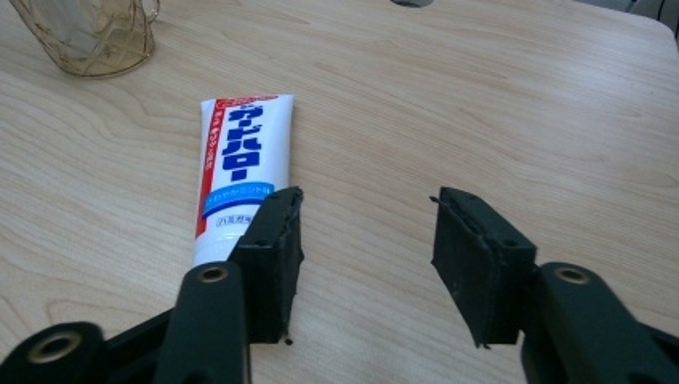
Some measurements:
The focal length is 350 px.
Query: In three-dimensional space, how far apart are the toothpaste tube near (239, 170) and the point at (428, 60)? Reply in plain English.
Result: It comes to 0.197 m.
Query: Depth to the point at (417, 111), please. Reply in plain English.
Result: 0.245 m from the camera.
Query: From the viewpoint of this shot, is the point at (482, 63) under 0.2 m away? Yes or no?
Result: no
